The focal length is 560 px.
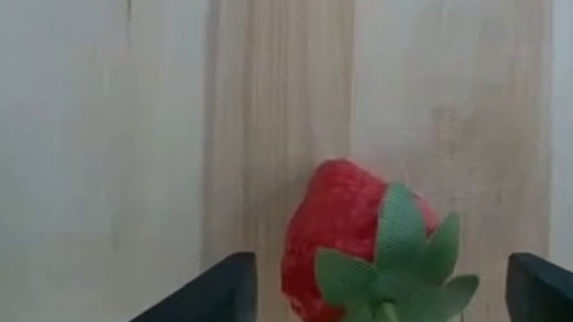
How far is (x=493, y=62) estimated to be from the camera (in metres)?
0.117

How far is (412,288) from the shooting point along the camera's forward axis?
0.093 meters

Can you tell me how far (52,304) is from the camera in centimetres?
12.7

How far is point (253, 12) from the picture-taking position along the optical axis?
0.416 ft

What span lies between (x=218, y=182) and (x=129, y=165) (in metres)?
0.020

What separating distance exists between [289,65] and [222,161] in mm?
26

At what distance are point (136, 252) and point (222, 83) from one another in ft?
0.136

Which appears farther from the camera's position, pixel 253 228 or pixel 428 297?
pixel 253 228

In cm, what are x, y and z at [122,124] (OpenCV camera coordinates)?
(-3.6, -0.8, 12.9)

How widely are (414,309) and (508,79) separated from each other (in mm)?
54

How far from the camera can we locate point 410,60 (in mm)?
120

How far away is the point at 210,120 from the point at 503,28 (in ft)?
0.219

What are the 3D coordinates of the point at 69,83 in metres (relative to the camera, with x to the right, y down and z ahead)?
(-0.048, -0.017, 0.132)

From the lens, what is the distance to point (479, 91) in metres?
0.117

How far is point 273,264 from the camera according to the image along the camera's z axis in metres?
0.120

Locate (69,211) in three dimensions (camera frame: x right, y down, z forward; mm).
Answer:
(-47, 11, 128)

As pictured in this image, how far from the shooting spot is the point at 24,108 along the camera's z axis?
133 millimetres

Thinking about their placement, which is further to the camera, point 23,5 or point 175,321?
point 23,5

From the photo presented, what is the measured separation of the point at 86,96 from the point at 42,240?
0.110 feet

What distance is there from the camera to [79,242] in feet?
0.418

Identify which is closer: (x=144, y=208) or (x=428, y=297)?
(x=428, y=297)
